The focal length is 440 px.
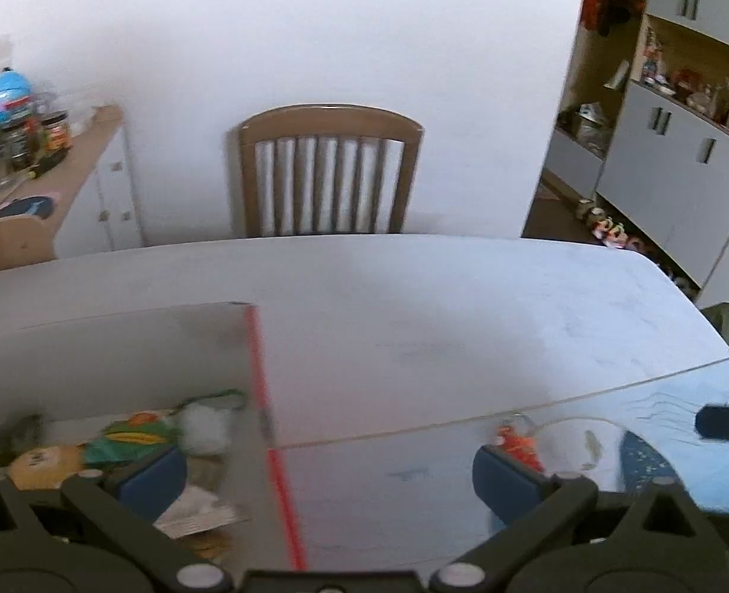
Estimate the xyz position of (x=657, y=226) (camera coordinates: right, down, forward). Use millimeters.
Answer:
(1669, -441, 2106)

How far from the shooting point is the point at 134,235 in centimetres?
106.3

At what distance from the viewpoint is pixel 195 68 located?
94.3cm

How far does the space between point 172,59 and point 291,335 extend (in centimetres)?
87.5

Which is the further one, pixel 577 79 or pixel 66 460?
pixel 577 79

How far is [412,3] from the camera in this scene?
0.976 m

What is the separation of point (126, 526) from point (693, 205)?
8.449ft

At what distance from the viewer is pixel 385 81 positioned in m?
1.110

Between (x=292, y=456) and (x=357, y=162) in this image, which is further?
(x=357, y=162)

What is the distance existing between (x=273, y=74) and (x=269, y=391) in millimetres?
921

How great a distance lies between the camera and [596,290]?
591 millimetres

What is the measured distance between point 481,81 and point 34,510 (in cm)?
136.1

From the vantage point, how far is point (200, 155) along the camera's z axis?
109.5 cm

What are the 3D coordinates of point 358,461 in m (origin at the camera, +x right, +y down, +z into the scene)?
(-0.004, 0.134, 0.344)

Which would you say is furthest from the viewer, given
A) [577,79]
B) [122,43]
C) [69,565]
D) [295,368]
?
[577,79]

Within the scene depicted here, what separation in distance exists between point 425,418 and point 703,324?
55.8 cm

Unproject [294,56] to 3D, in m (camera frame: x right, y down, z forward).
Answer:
(-0.164, -0.614, 1.001)

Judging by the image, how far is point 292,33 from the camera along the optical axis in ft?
3.148

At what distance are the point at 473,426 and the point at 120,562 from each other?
369 mm

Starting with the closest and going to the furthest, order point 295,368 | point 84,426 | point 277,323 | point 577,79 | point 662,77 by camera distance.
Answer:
point 84,426
point 295,368
point 277,323
point 662,77
point 577,79

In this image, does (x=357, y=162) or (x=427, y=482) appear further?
(x=357, y=162)

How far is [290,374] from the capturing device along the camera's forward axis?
406 millimetres

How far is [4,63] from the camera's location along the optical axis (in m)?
0.705
